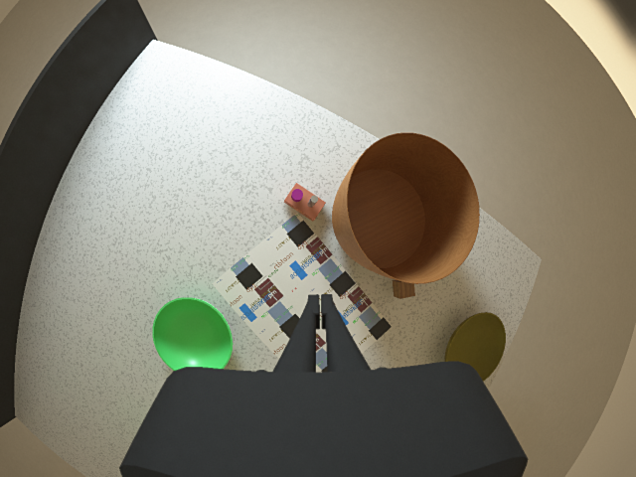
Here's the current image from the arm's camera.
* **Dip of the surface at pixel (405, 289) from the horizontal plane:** 0°
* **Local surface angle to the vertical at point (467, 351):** 90°
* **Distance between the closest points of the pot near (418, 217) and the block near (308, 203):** 0.013 m
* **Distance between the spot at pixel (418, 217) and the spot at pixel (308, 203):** 0.234 m
